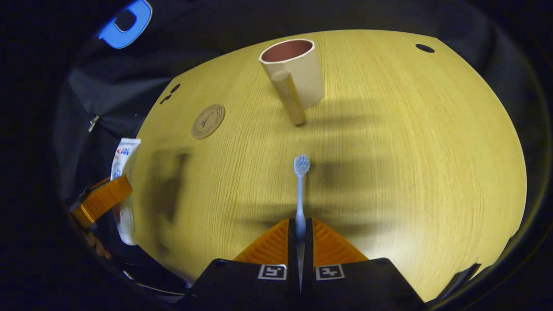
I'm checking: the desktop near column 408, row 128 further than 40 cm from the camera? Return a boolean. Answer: False
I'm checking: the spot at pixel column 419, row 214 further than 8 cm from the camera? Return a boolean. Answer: True
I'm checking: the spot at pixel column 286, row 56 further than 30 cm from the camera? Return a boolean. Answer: False
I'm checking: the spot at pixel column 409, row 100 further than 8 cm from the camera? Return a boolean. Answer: True
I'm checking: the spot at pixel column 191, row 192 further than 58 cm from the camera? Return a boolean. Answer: False
